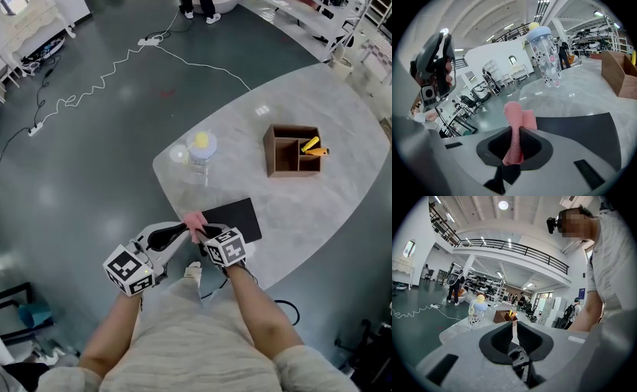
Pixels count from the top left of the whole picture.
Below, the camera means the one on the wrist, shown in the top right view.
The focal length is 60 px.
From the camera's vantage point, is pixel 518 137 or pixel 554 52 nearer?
pixel 518 137

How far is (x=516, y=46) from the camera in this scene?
271.5 centimetres

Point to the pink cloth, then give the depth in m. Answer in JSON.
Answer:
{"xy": [516, 122], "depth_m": 0.106}

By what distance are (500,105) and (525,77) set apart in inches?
89.29

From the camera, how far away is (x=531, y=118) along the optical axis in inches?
4.66

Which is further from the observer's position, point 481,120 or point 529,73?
point 529,73

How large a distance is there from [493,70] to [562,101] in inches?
156.31

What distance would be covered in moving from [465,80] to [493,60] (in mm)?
2378

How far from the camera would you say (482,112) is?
244.0 cm

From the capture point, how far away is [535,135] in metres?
0.069

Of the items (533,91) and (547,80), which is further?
(533,91)

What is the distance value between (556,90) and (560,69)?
0.080 m

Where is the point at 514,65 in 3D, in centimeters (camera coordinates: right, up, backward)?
(-5.6, 203.8, -324.2)

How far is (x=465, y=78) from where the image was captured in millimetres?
3150

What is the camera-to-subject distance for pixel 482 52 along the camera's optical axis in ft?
9.080

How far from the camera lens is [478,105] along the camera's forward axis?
324.5 centimetres

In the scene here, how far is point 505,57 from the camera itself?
3001 mm

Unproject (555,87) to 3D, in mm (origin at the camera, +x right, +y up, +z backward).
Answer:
(149, 40, -186)
